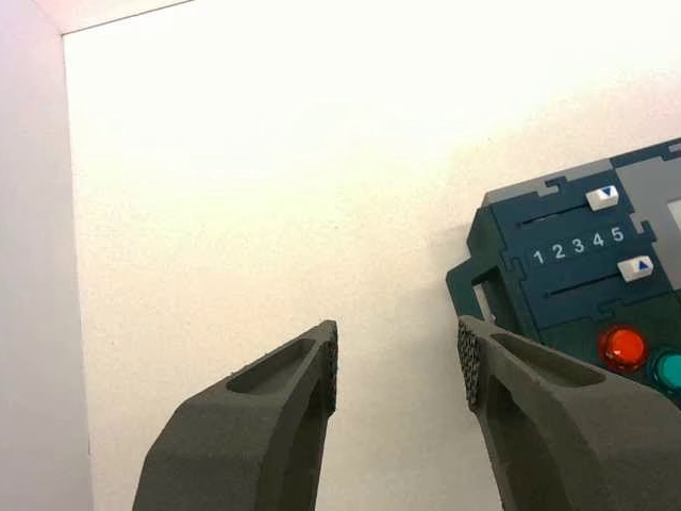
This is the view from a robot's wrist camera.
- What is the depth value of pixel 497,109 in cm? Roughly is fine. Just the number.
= 46
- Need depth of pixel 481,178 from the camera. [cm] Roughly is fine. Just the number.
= 44
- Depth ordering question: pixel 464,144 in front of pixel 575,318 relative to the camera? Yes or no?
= no
